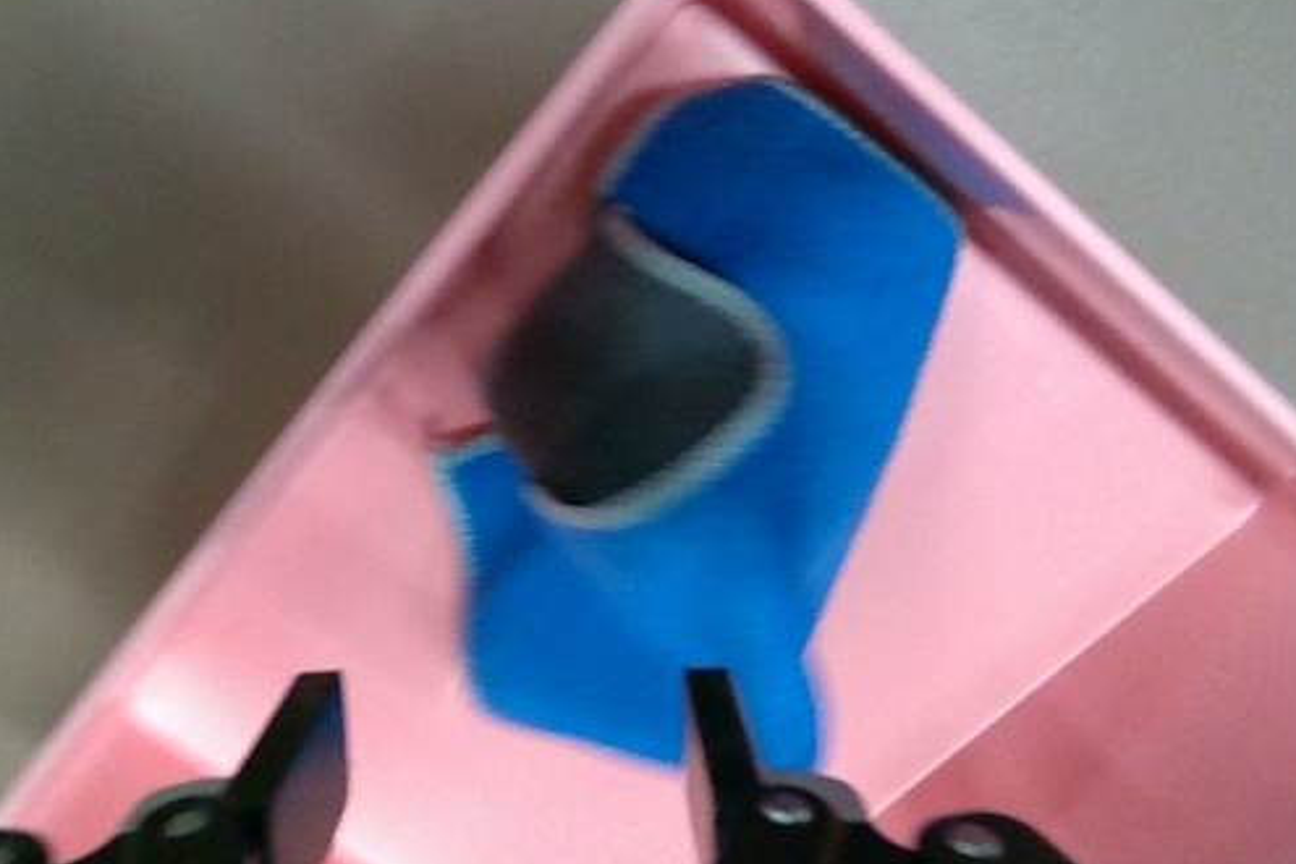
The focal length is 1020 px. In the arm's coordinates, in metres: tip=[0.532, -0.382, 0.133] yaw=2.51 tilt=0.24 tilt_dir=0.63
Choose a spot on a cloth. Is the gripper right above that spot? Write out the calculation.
Cloth: at (789, 391)
Where the gripper would land: (555, 498)
Gap right in the image ~ 0.052 m
Gap up in the image ~ 0.024 m
Image right, in the arm's axes = (cos(yaw), sin(yaw)) = (cos(2.51), sin(2.51)) = (-0.807, 0.590)
Image up, in the arm's axes = (-sin(yaw), cos(yaw)) = (-0.590, -0.807)
Move = gap right * image right + gap up * image up = 0.052 * (-0.807, 0.590) + 0.024 * (-0.590, -0.807) = (-0.056, 0.011) m
Goal = tip + move = (0.532, -0.382) + (-0.056, 0.011) = (0.476, -0.371) m
Distance to move = sqrt((-0.056)**2 + 0.011**2) = 0.057 m
Lined up (within 0.02 m)? 0.057 >= 0.02, so no
